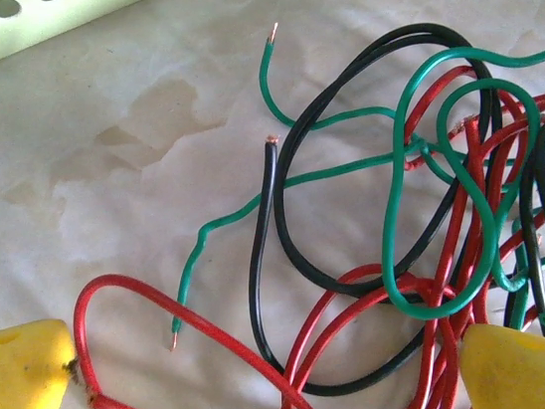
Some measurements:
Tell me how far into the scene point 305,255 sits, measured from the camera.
133 mm
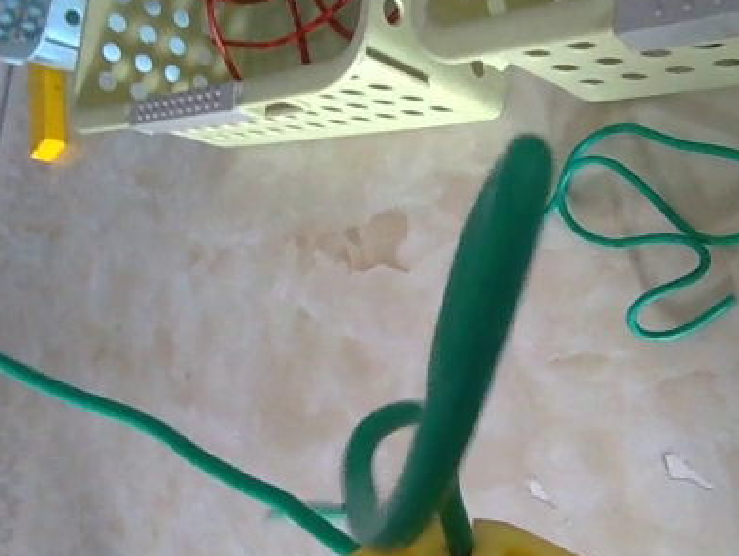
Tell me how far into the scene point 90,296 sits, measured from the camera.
523 mm
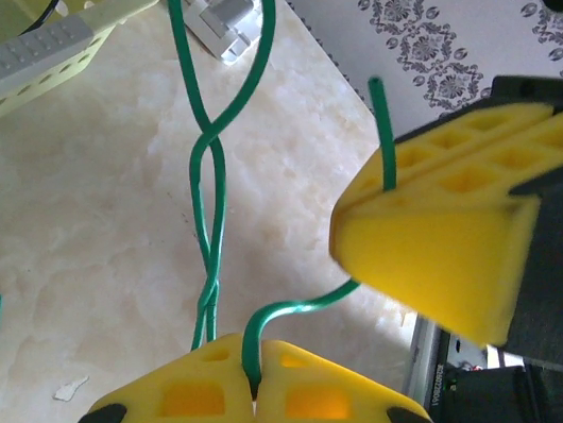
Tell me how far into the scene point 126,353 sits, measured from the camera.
209 mm
